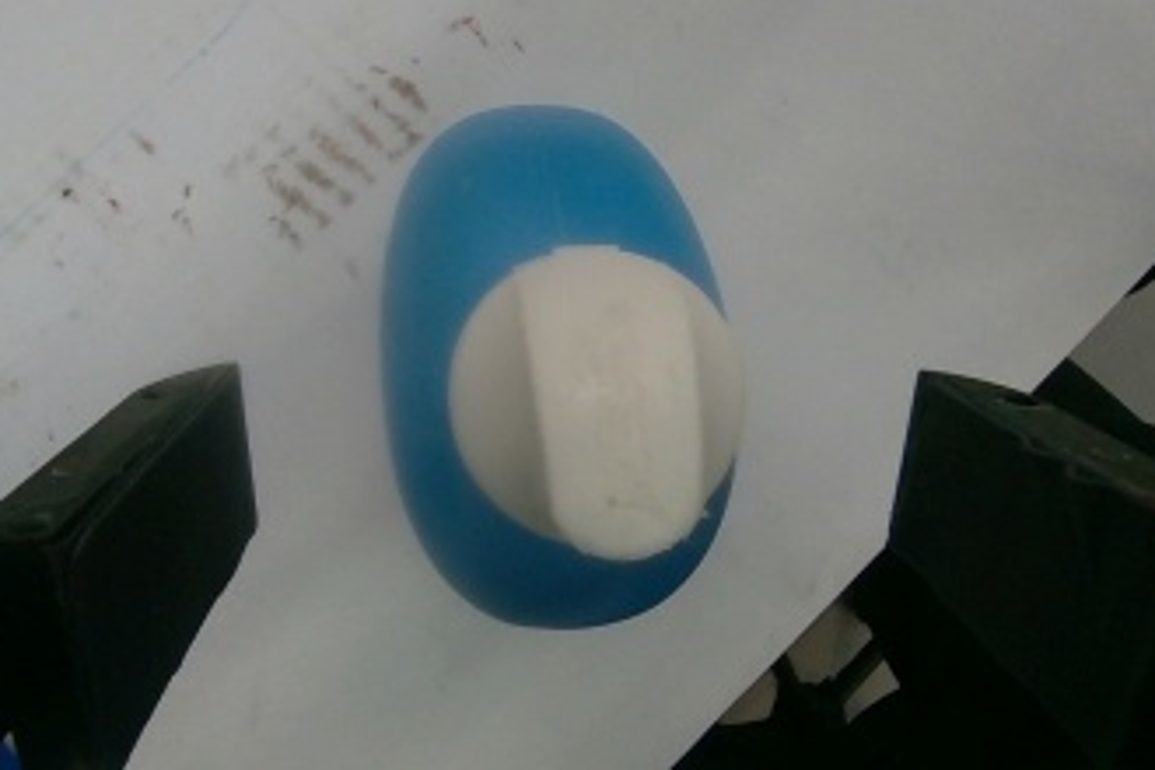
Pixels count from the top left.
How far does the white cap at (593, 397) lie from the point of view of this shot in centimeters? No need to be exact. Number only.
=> 7
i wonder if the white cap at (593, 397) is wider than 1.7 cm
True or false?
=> true
